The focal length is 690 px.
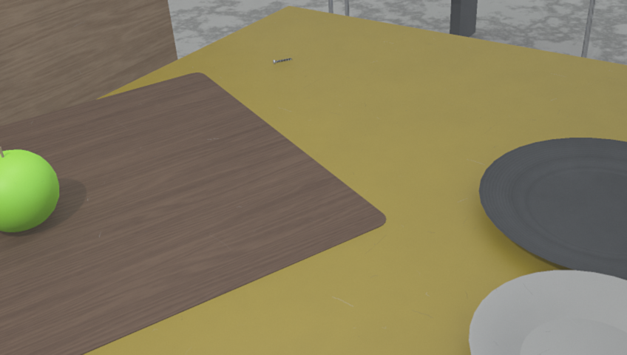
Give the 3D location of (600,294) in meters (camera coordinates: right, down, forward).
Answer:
(0.214, 0.088, 0.518)

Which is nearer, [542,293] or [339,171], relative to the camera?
[542,293]

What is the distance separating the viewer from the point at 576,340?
493mm

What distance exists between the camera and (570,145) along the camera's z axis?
0.705 m

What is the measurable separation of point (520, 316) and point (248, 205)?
278 millimetres

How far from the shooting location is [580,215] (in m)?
0.619

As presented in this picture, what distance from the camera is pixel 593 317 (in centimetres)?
51.0

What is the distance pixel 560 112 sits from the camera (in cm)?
79.5

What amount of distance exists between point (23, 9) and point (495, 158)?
0.813m

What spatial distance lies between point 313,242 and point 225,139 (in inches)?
8.75

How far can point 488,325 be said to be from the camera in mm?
495

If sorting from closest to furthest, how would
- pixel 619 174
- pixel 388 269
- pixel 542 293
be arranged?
pixel 542 293
pixel 388 269
pixel 619 174

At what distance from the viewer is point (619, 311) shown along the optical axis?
50.7cm

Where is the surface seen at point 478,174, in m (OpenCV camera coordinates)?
(0.165, -0.003, 0.694)

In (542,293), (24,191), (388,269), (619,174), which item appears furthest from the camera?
(619,174)

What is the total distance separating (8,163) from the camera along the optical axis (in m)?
0.620

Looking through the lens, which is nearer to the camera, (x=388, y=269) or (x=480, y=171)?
(x=388, y=269)

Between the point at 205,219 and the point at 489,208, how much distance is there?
0.262 metres

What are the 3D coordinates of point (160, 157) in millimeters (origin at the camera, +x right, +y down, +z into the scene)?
(-168, -21, 758)

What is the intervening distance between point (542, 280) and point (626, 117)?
0.336 meters

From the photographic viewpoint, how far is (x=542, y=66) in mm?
907

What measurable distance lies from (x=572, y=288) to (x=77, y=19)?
0.986m
